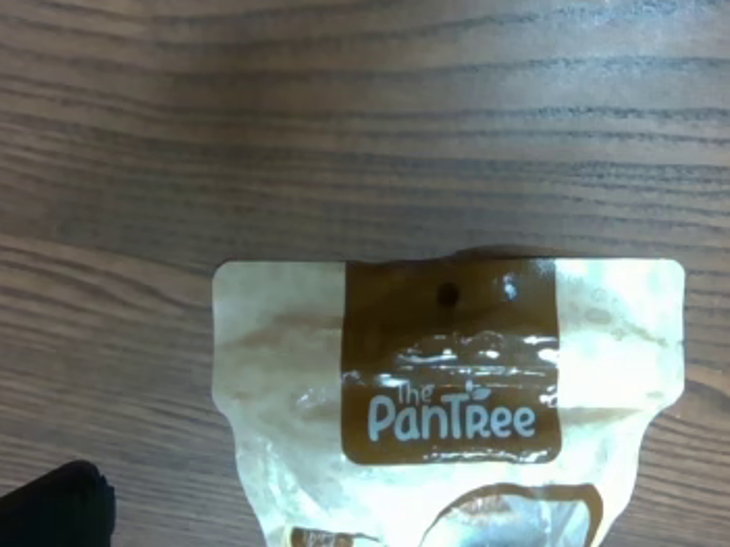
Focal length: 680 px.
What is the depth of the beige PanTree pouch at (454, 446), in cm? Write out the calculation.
True size ~ 13.7 cm
Endpoints: (238, 446), (639, 446)
Apparent size = 639 - 238 = 401 px
Distance from the camera = focal length * true size / apparent size = 680 * 13.7 / 401 = 23.2 cm
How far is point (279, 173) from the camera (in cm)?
21.5
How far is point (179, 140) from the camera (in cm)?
21.2
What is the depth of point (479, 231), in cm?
22.2
